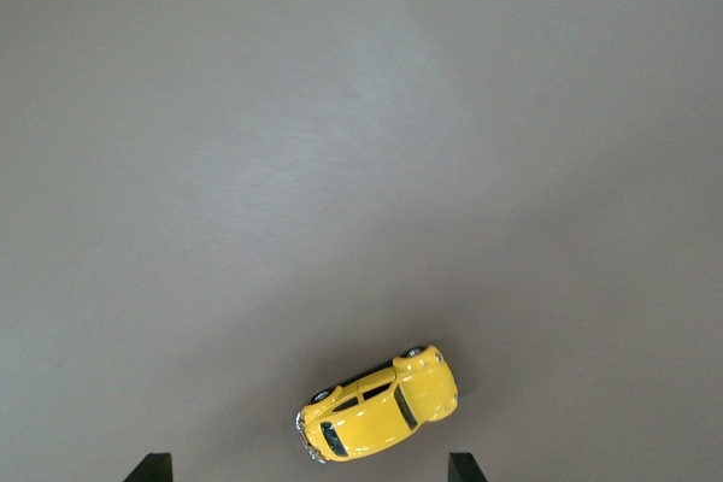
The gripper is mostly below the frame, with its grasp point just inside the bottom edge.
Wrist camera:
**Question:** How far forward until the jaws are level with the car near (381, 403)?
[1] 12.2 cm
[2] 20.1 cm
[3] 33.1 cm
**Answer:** 1

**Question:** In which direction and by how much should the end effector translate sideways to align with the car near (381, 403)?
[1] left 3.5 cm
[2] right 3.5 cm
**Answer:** 2

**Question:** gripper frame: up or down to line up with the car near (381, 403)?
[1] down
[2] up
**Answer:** 1

